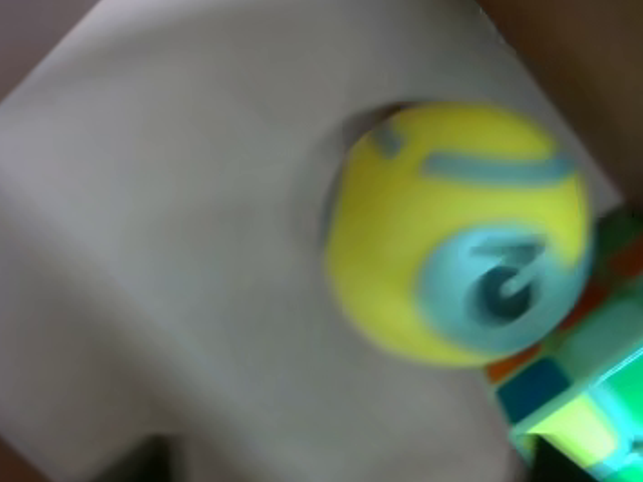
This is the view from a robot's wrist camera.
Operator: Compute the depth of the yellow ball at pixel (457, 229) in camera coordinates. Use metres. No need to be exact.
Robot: roughly 0.11 metres
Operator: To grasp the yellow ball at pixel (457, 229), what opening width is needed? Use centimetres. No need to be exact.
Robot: roughly 5 centimetres
